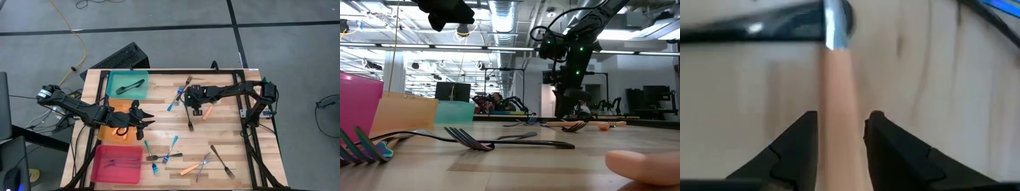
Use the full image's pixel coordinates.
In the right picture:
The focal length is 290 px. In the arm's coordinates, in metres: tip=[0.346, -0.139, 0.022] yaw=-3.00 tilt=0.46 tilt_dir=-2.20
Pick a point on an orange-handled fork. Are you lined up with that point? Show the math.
Orange-handled fork: pixel (833, 83)
Spot straight below the gripper: (820, 114)
Error right in the image ≈ 0.006 m
Error up in the image ≈ 0.013 m
Image right, in the arm's axes = (cos(yaw), sin(yaw)) = (cos(-3.00), sin(-3.00)) = (-0.990, -0.141)
Image up, in the arm's axes = (-sin(yaw), cos(yaw)) = (0.141, -0.990)
Move = error right × image right + error up × image up = 0.006 × (-0.990, -0.141) + 0.013 × (0.141, -0.990) = (-0.004, -0.014) m
Goal = tip + move = (0.346, -0.139) + (-0.004, -0.014) = (0.342, -0.153) m
Length of the move = √((-0.004)² + (-0.014)²) = 0.015 m
Lined up (within 0.02 m)? 0.015 < 0.02, so yes
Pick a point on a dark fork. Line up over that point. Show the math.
Dark fork: pixel (687, 32)
Spot straight below the gripper: (820, 114)
Error right in the image ≈ -0.056 m
Error up in the image ≈ 0.034 m
Image right, in the arm's axes = (cos(yaw), sin(yaw)) = (cos(-3.00), sin(-3.00)) = (-0.990, -0.141)
Image up, in the arm's axes = (-sin(yaw), cos(yaw)) = (0.141, -0.990)
Move = error right × image right + error up × image up = -0.056 × (-0.990, -0.141) + 0.034 × (0.141, -0.990) = (0.060, -0.026) m
Goal = tip + move = (0.346, -0.139) + (0.060, -0.026) = (0.406, -0.165) m
Length of the move = √(0.060² + (-0.026)²) = 0.065 m
Lined up to begin with (within 0.02 m)? 0.065 ≥ 0.02, so no
